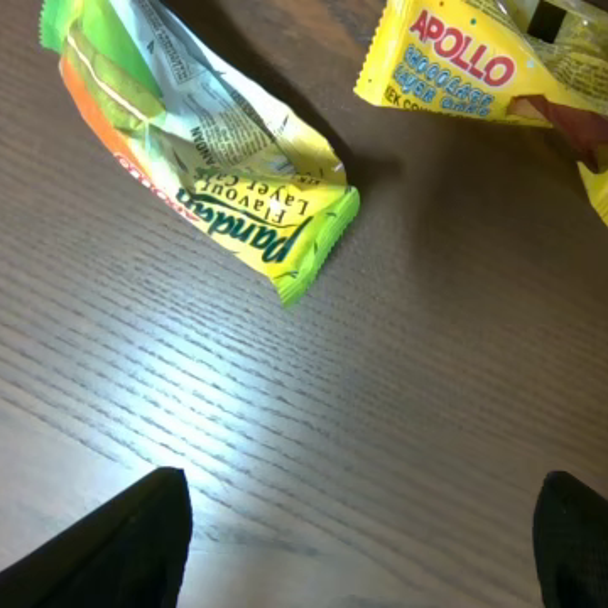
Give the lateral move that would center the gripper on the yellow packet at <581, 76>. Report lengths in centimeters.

About 6.6 centimeters to the right.

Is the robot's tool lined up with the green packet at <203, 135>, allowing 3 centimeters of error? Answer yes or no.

no

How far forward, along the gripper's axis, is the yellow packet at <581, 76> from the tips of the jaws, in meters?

Around 0.105 meters forward.

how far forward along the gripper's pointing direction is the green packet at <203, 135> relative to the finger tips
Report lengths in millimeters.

Close to 108 millimeters.

